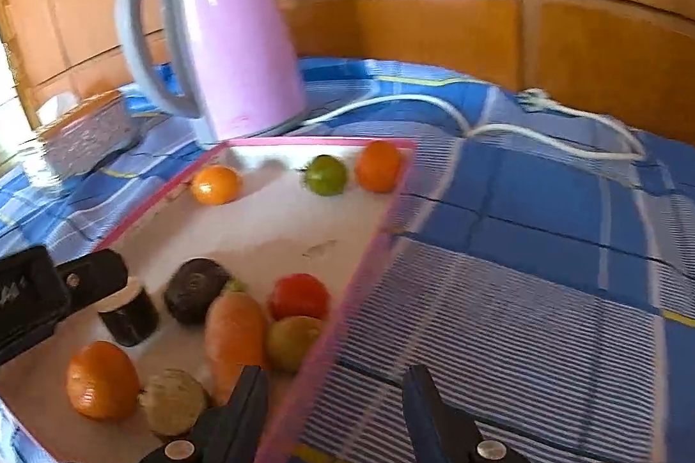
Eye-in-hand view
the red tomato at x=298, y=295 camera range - 18.8 cm
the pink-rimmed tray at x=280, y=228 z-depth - 27.3 cm
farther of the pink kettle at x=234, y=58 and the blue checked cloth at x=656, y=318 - the pink kettle
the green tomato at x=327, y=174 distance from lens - 28.0 cm
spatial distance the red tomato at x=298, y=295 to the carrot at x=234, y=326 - 3.5 cm
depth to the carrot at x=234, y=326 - 16.9 cm
